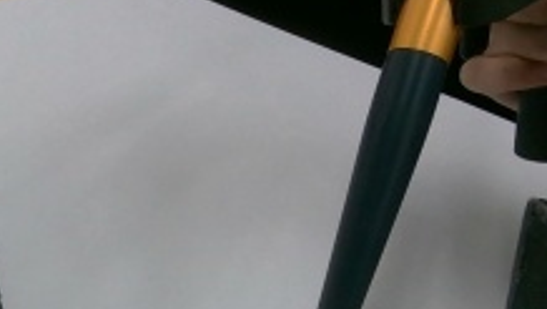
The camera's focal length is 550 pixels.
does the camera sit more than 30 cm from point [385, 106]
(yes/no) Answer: No.
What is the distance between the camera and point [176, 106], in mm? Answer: 389 mm.
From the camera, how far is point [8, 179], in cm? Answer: 26.9 cm.
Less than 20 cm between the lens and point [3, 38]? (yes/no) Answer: No.
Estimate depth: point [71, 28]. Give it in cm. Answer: 45.0 cm.
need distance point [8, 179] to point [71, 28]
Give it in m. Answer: 0.219 m.
